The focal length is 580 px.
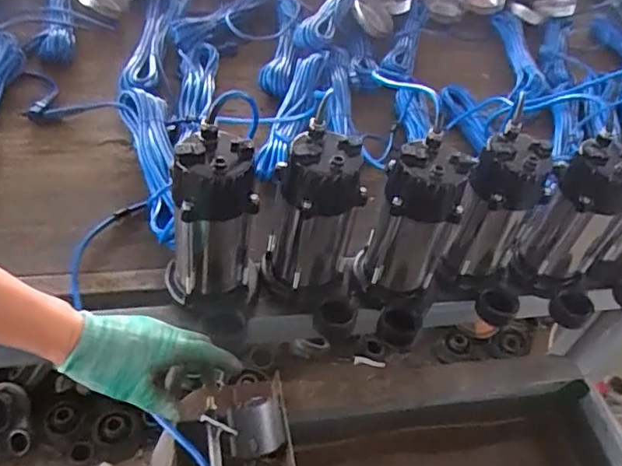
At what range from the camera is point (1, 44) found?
0.98m

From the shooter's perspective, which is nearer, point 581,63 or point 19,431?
point 581,63

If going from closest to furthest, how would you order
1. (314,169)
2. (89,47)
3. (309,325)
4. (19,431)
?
(314,169) → (309,325) → (89,47) → (19,431)

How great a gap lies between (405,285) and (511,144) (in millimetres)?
230

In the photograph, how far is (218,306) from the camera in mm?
741

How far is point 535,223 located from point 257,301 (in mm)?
395

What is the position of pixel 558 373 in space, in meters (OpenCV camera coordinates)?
(0.330, 0.187, 0.770)

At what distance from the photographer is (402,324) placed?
2.572ft

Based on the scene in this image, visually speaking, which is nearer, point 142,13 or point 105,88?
point 105,88

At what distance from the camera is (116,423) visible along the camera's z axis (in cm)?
138.0

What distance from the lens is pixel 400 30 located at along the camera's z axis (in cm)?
121.9

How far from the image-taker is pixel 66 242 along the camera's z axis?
79.0 cm

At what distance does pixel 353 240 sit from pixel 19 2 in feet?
2.58

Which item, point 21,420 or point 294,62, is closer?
point 294,62

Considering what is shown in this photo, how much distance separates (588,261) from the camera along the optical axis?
0.83 meters

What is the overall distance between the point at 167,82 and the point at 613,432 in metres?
0.89

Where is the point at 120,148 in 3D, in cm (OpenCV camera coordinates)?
(-30.1, -13.4, 92.2)

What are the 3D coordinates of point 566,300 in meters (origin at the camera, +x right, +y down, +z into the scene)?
(0.354, 0.094, 0.801)

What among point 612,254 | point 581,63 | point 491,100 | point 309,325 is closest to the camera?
point 309,325

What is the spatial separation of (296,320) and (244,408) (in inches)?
5.57

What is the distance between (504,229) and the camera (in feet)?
2.49

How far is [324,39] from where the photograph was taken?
3.630 ft

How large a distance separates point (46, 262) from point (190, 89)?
1.327 ft
